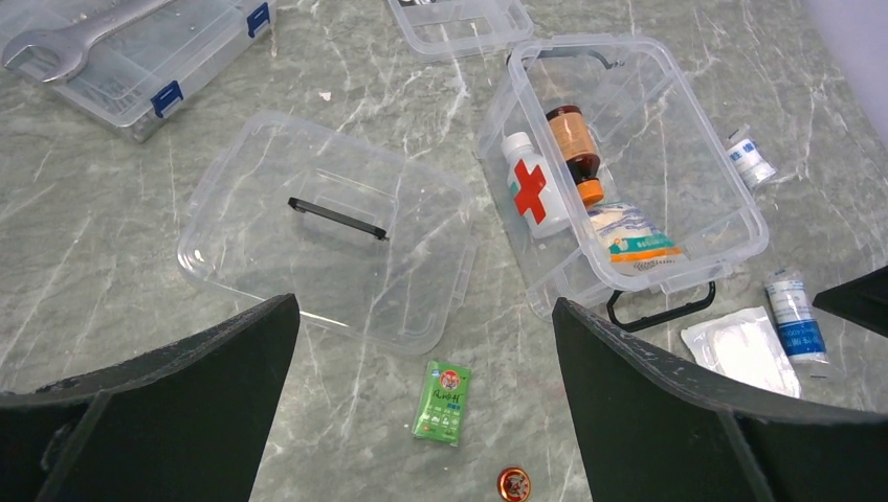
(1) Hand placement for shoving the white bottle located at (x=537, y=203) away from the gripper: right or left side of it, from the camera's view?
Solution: left
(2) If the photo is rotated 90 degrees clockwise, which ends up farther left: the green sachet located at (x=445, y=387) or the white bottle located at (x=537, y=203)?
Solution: the green sachet
